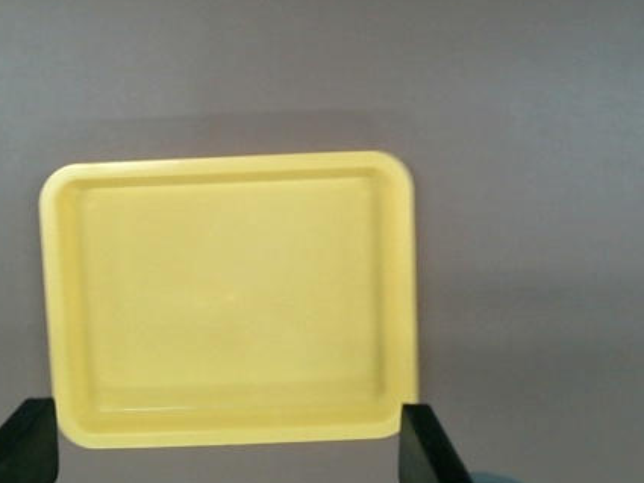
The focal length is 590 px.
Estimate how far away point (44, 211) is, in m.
0.523
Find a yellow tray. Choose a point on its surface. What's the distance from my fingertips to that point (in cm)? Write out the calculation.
Where the fingertips would meet: pixel (234, 415), depth: about 16.4 cm
Yellow tray: pixel (231, 294), depth: about 55.7 cm
Forward = object depth - fingertip depth = 55.7 - 16.4 = 39.3 cm
Right of the fingertips: about -2.9 cm
Down from the fingertips: about 2.8 cm
Straight-line distance = sqrt(forward^2 + right^2 + down^2) = sqrt(39.3^2 + (-2.9)^2 + 2.8^2) = 39.5 cm
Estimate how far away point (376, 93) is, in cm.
54.5
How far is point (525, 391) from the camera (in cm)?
56.0
